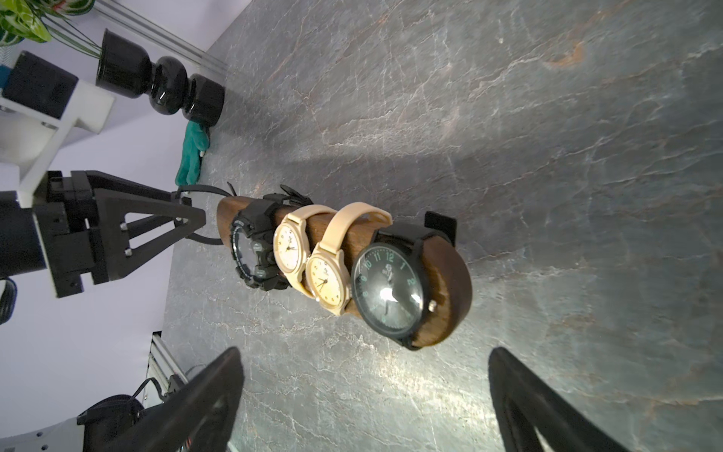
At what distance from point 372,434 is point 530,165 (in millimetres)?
226

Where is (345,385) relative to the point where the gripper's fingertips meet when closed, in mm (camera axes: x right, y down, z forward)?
(-17, 93, 140)

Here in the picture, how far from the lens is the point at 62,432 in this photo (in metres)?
0.354

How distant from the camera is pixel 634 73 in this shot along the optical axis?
0.135 metres

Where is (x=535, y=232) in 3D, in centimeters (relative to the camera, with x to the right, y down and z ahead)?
(10.5, 0.8, 15.5)

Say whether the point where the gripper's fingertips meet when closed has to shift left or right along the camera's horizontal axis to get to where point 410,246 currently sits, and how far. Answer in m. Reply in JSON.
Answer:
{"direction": "right", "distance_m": 0.020}

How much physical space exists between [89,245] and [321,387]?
0.217 meters

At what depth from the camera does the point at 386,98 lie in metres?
0.243

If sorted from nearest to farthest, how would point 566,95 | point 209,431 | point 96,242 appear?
point 209,431
point 566,95
point 96,242

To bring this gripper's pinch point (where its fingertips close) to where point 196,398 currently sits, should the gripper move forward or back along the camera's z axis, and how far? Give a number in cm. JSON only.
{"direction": "back", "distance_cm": 2.3}

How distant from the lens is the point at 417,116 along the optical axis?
0.218m

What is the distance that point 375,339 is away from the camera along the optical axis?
0.721 feet

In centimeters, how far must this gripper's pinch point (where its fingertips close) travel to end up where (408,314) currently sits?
2.6

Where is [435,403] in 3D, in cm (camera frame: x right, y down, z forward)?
(5.2, 12.2, 18.1)

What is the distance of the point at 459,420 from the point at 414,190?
6.13 inches

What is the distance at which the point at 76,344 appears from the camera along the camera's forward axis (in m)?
0.560

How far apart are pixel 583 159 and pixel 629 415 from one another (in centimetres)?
12.3

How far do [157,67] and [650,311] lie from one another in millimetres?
684

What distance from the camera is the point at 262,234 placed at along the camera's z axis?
0.584 feet

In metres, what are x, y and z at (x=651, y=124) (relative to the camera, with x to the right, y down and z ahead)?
(0.147, -0.045, 0.128)

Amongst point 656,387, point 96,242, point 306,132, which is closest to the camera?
point 656,387

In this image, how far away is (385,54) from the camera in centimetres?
25.1

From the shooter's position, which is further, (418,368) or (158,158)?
(158,158)

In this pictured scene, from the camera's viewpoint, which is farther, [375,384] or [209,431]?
[375,384]

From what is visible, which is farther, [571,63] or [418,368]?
[418,368]

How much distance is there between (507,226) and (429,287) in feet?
0.301

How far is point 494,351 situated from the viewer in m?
0.092
